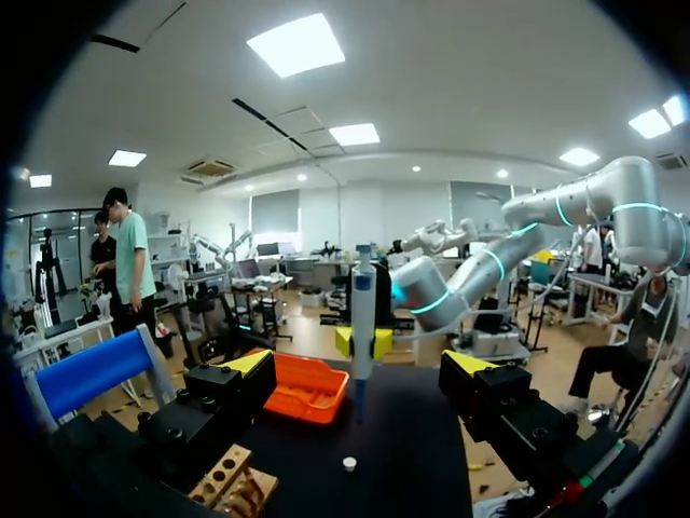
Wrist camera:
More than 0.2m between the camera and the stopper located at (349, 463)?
Yep.
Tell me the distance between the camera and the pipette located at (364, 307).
0.22m.
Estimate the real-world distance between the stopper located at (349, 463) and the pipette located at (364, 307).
0.31m.
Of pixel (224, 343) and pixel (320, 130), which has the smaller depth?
Pixel (224, 343).
